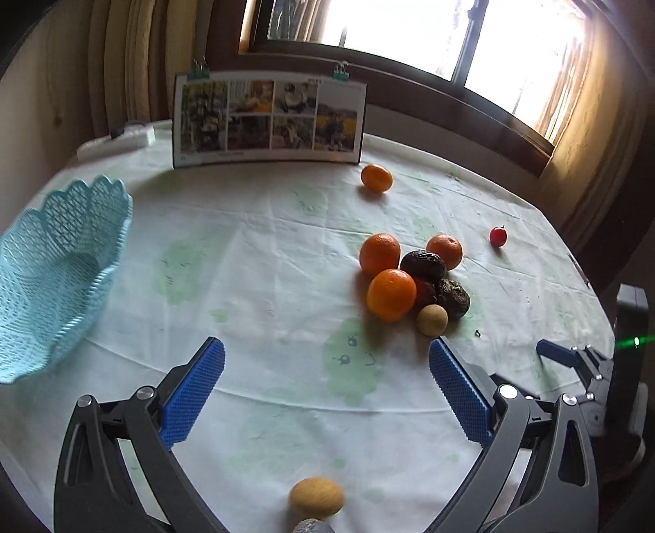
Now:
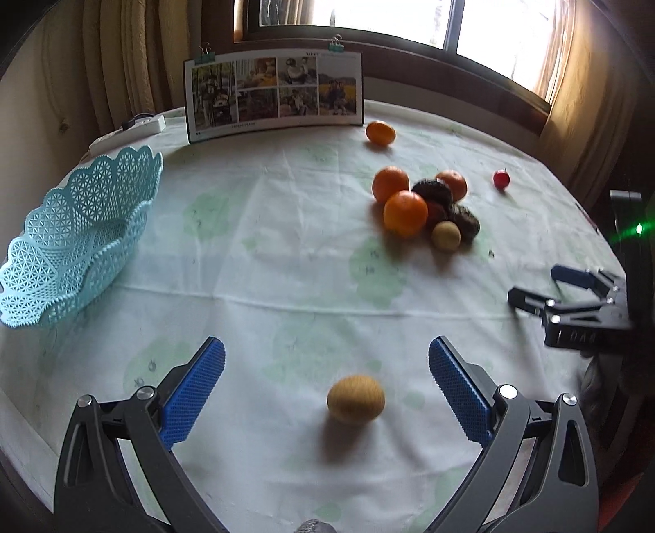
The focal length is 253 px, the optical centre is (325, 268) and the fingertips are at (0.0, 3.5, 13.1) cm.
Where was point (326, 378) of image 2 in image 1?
[290, 471]
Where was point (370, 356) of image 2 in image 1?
[335, 454]
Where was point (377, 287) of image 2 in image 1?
[350, 381]
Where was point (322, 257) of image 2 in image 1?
[295, 341]
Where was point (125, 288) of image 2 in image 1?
[94, 345]
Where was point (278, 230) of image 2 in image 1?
[252, 302]
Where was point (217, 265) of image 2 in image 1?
[185, 338]
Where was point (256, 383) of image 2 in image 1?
[222, 471]
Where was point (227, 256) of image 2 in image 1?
[196, 328]
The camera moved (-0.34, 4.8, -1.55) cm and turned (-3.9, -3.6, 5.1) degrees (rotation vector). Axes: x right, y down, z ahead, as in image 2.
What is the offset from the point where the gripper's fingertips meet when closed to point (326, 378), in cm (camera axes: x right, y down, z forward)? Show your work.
In image 1: (290, 471)
Lens distortion: too large to triangulate
Depth ~ 13.2 cm
Right of the camera ~ 0.1 cm
Down from the camera ~ 6.1 cm
From the fingertips = (right, down, depth) - fingertips = (0.1, 6.1, 13.2) - (0.0, 3.5, 13.1) = (0.1, 2.6, 0.1) cm
Would the fingertips close on that exact spot? no
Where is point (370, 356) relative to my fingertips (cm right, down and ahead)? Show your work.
In image 1: (335, 454)
Lens distortion: too large to triangulate
Depth ~ 14.2 cm
Right of the camera ~ 2.7 cm
Down from the camera ~ 5.2 cm
From the fingertips = (right, down, depth) - fingertips = (2.7, 5.2, 14.2) - (0.0, 3.5, 13.1) = (2.7, 1.7, 1.1) cm
Would the fingertips close on that exact spot? no
